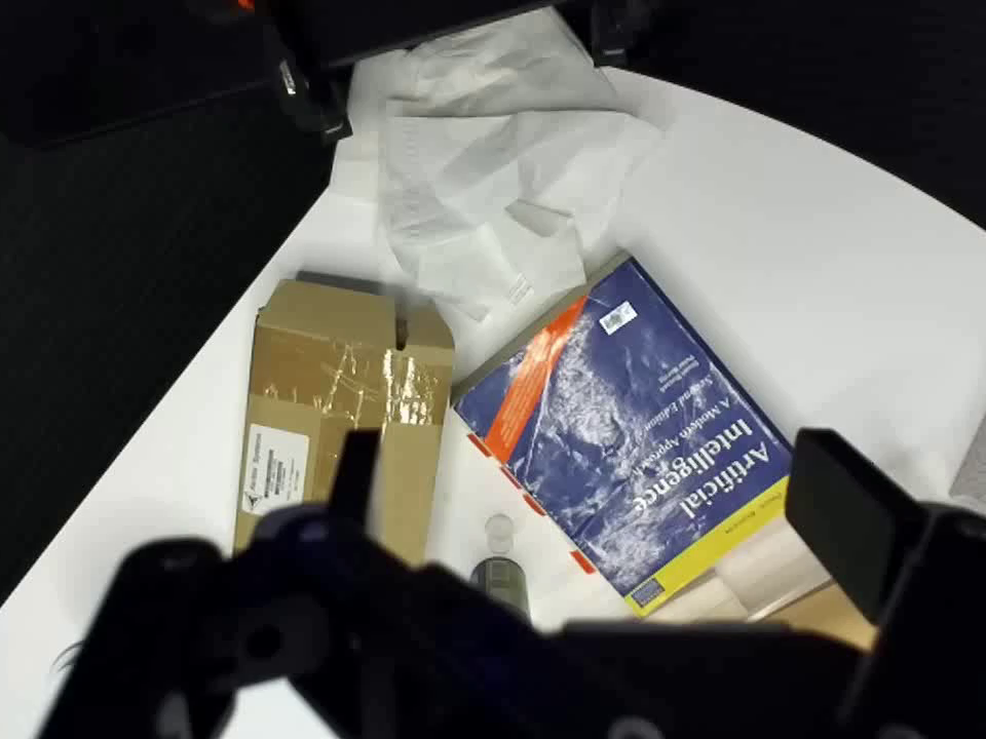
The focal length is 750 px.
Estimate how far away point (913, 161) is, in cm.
126.2
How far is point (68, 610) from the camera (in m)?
0.706
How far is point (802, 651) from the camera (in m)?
0.092
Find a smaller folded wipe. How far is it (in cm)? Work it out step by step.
Location: (512, 253)
Edge pixels: (383, 236), (622, 104)
Size in pixels = √((622 - 383)² + (236 - 104)²) = 273 px
Physical size ≈ 21.4 cm
Distance = focal length × physical size / size in pixels = 750 × 21.4 / 273 = 58.8 cm
